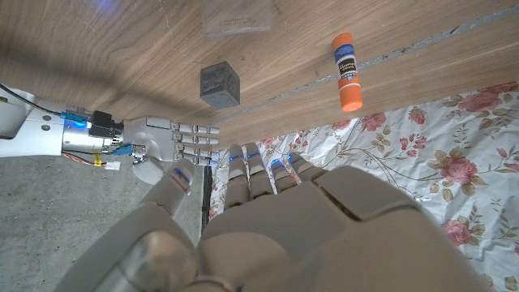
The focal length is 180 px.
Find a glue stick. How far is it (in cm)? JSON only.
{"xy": [346, 60], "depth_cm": 25.9}
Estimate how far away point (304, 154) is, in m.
0.659
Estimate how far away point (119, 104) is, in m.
0.454
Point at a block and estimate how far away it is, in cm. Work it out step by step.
Location: (220, 84)
Endpoints: (200, 85), (239, 85)
Apparent size = 239 - 200 = 39 px
True size ≈ 7.2 cm
Distance = focal length × true size / apparent size = 180 × 7.2 / 39 = 33.2 cm
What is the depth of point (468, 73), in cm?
36.8
